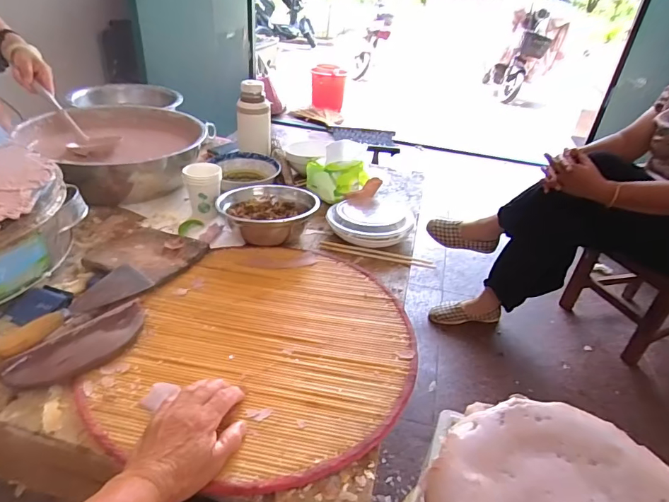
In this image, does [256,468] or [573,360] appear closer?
[256,468]

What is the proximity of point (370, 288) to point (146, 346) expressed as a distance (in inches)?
13.23

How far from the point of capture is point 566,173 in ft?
3.316

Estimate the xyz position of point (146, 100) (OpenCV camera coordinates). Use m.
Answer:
(-0.532, -0.426, 1.224)

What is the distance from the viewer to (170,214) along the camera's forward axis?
2.878ft

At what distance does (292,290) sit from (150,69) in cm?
164.7

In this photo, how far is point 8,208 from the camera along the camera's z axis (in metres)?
0.573

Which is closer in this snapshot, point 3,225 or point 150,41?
point 3,225

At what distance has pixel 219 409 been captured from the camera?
456 millimetres

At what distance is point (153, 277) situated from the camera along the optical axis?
0.662 meters

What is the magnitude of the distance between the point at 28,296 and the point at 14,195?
14.2 cm

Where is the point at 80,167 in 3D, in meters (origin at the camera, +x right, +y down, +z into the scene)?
(-0.475, -0.156, 0.810)

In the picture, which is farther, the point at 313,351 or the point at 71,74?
the point at 71,74

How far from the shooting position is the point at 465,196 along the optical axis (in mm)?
1944

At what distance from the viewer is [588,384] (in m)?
1.153

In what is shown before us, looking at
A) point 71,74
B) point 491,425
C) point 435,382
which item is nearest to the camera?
point 491,425

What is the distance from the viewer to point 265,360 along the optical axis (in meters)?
0.560

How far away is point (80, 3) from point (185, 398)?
228.1cm

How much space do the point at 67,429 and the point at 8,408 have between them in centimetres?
8.1

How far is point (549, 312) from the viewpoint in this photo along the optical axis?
4.501ft

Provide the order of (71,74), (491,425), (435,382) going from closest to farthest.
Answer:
(491,425) < (435,382) < (71,74)

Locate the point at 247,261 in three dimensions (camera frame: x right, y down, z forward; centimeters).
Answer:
(-15.1, 1.8, 74.6)

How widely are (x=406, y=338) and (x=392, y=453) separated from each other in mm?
509
